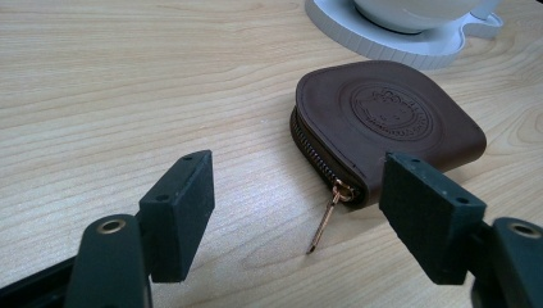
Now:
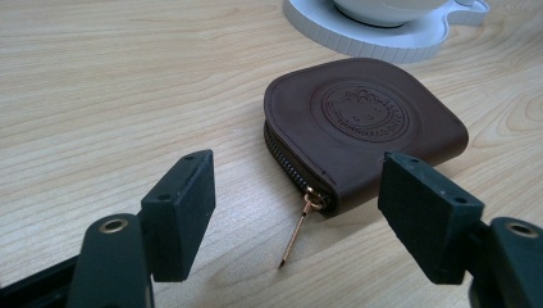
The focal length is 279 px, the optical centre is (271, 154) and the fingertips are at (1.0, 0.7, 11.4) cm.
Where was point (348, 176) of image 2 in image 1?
[377, 171]
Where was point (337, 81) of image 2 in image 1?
[364, 81]
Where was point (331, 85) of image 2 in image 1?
[358, 84]
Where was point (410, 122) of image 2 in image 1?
[433, 125]
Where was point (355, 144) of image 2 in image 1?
[383, 141]
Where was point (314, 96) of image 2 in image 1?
[343, 93]
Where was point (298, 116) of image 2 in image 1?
[328, 111]
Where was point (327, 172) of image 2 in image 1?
[357, 166]
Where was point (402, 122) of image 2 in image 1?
[426, 124]
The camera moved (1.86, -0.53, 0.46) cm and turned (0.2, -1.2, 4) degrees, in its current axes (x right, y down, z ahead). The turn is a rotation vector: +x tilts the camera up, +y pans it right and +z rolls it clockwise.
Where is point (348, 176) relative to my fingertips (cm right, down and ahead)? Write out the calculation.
Match in image 1: (377, 171)
Lens distortion: small
Corrected for the turn = (377, 171) rotated by (-0.2, 1.2, -4) degrees = (385, 164)
Parallax in x = 385 - 348 = 37 px
Pixels from centre = 385 - 271 = 114 px
Depth = (focal length × move right - pixels from centre × move ahead) / parallax = (279 × 1.86 - 114 × 0.46) / 37 = (518.94 - 52.44) / 37 = 466.5 / 37 = 12.6 cm
Right of the camera = (x - centre x) × depth / focal length = (348 - 271) × 12.6 / 279 = 3.5 cm
Down from the camera = (y - centre y) × depth / focal length = (176 - 154) × 12.6 / 279 = 1.0 cm
Offset = (right, down, depth) - fingertips = (3.5, 1.0, 12.6) - (1.0, 0.7, 11.4) = (2.5, 0.3, 1.2) cm
If I closed now, would that point be between the fingertips? maybe
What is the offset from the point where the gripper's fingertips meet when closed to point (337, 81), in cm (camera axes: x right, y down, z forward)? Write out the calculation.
Match in image 1: (364, 81)
Lens distortion: small
Corrected for the turn = (364, 81) rotated by (-0.2, 1.2, -4) degrees = (365, 75)
Parallax in x = 365 - 337 = 28 px
Pixels from centre = 365 - 271 = 94 px
Depth = (focal length × move right - pixels from centre × move ahead) / parallax = (279 × 1.86 - 94 × 0.46) / 28 = (518.94 - 43.24) / 28 = 475.7 / 28 = 17.0 cm
Right of the camera = (x - centre x) × depth / focal length = (337 - 271) × 17.0 / 279 = 4.0 cm
Down from the camera = (y - centre y) × depth / focal length = (81 - 154) × 17.0 / 279 = -4.4 cm
Offset = (right, down, depth) - fingertips = (4.0, -4.4, 17.0) - (1.0, 0.7, 11.4) = (3.0, -5.1, 5.6) cm
If I closed now, would that point be between the fingertips? no
